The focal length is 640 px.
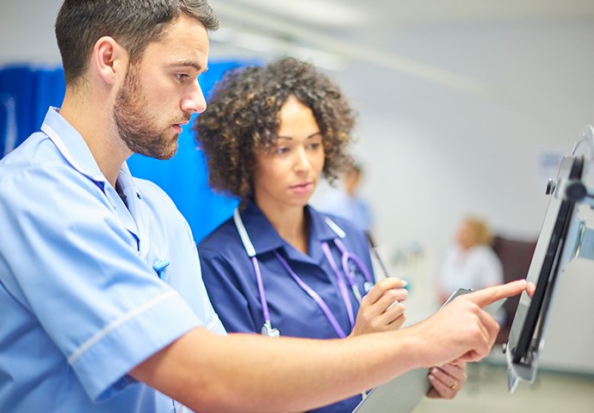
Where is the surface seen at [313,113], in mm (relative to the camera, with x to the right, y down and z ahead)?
(43, -238, 1621)

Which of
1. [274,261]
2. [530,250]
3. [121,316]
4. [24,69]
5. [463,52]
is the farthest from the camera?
[463,52]

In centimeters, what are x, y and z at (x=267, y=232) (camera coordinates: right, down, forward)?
(-7, 6, 150)

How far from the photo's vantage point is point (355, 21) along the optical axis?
6438mm

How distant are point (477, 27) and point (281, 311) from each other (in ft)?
18.2

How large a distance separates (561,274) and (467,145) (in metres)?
5.56

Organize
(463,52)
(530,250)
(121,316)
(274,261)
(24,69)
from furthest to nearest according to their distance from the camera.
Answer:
(463,52)
(530,250)
(24,69)
(274,261)
(121,316)

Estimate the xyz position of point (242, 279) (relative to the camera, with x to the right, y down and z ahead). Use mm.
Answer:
(-119, 158, 1383)

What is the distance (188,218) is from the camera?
6.29 ft

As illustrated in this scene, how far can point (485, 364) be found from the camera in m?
5.37

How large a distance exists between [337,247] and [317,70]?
0.51 meters

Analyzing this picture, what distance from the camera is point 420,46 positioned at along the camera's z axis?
21.5ft

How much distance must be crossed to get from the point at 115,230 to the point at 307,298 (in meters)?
0.64

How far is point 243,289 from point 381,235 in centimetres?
545

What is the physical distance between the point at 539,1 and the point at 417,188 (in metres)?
2.14

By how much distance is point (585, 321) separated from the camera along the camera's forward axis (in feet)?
16.4

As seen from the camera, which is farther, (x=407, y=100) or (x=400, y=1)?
(x=407, y=100)

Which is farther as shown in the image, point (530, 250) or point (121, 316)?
point (530, 250)

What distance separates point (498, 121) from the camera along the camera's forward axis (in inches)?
241

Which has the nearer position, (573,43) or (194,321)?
(194,321)

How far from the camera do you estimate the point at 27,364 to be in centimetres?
89

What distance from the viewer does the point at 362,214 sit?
6.04 metres

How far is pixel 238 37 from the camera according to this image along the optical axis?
4141 mm
